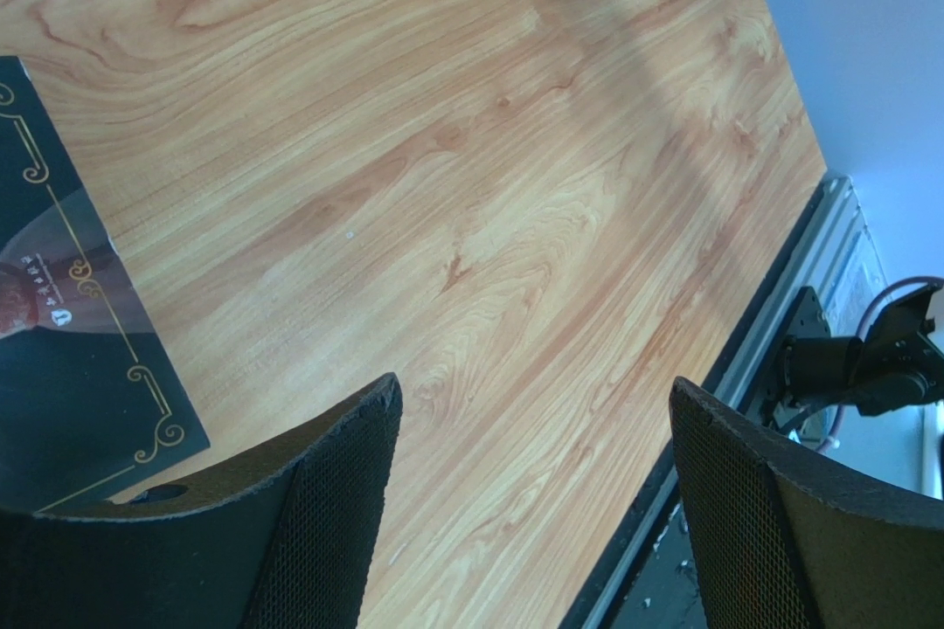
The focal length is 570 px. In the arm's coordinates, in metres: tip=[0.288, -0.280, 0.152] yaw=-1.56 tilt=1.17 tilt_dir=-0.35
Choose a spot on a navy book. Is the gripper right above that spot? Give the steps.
Navy book: pixel (84, 420)
Going straight down, the gripper lands at: (334, 398)
Gap right in the picture ≈ -0.090 m
Gap up in the picture ≈ -0.010 m
Picture right, in the arm's axes = (cos(yaw), sin(yaw)) = (cos(-1.56), sin(-1.56)) = (0.011, -1.000)
Picture up, in the arm's axes = (-sin(yaw), cos(yaw)) = (1.000, 0.011)
Move = gap right * picture right + gap up * picture up = -0.090 * (0.011, -1.000) + (-0.010) * (1.000, 0.011) = (-0.011, 0.090) m
Goal = tip + move = (0.288, -0.280) + (-0.011, 0.090) = (0.277, -0.190) m
Distance to move = sqrt((-0.011)^2 + 0.090^2) = 0.091 m
Lined up (within 0.02 m)? 0.091 >= 0.02, so no
